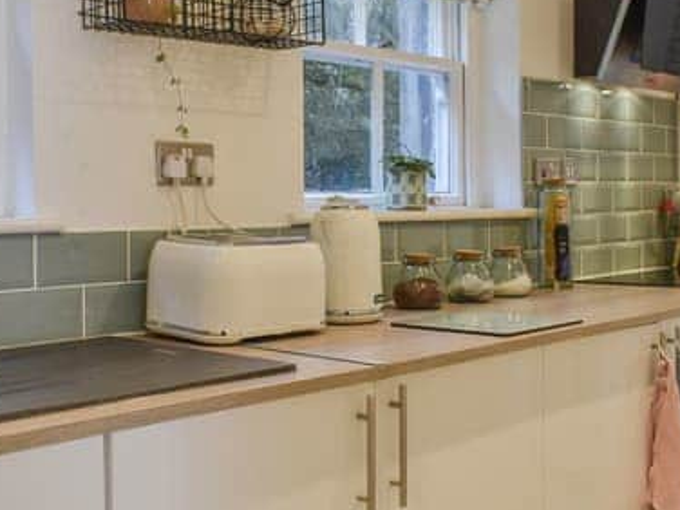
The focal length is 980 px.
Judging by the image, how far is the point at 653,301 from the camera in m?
2.70

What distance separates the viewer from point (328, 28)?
9.04 feet

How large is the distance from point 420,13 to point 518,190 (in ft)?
2.13

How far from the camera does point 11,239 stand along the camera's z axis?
73.6 inches

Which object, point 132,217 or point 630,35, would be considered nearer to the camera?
point 132,217

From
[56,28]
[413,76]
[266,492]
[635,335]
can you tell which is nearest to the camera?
[266,492]

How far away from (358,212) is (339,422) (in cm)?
76

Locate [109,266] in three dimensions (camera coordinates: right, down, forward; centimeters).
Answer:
(-48, 2, 204)

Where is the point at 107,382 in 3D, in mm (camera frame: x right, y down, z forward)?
(-360, 197, 1520)

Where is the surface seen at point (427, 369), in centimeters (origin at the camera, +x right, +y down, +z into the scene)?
(16, 21, 181)

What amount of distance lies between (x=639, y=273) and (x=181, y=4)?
2.21m

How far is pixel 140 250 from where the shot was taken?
6.88 feet

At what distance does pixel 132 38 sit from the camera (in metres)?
2.07

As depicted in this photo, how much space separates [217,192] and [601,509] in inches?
45.0

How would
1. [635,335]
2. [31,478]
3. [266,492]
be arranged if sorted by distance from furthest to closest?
1. [635,335]
2. [266,492]
3. [31,478]

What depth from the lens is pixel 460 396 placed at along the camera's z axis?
1.89 m

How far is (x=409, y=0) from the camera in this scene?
305 cm

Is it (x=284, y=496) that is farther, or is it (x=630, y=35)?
(x=630, y=35)

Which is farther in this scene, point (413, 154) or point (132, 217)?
point (413, 154)

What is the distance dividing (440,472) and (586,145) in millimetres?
1916

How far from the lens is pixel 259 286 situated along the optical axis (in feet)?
6.42

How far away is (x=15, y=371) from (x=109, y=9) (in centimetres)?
79

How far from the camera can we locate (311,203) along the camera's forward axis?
2.67m
